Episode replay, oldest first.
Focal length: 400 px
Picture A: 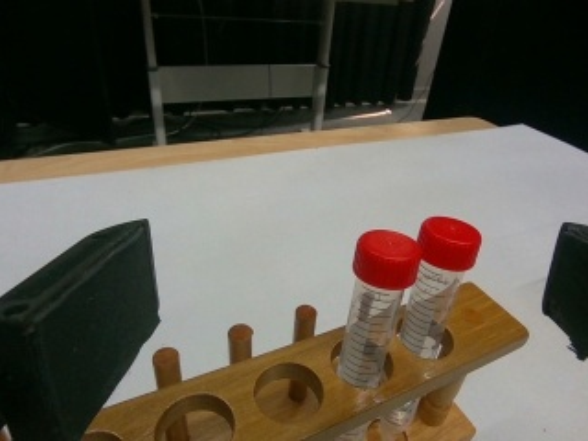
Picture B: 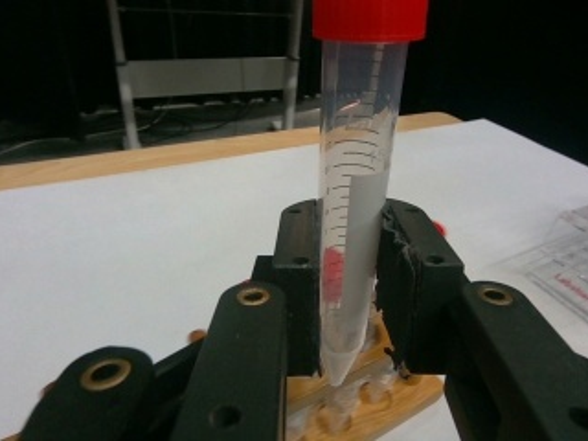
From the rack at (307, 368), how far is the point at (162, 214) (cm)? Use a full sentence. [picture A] The actual distance between the rack at (307, 368) and the point at (162, 214) is close to 26 cm.
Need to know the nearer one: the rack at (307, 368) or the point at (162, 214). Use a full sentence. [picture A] Between the point at (162, 214) and the rack at (307, 368), the nearer to the camera turns out to be the rack at (307, 368).
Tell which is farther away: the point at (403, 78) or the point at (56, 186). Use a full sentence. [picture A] Between the point at (403, 78) and the point at (56, 186), the one lying at greater depth is the point at (403, 78).
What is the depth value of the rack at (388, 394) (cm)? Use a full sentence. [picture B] The image puts the rack at (388, 394) at a depth of 23 cm.
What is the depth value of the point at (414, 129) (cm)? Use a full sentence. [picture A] In camera coordinates, the point at (414, 129) has a depth of 65 cm.
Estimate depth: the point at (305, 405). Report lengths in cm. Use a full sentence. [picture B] By my estimate, the point at (305, 405) is 16 cm from the camera.
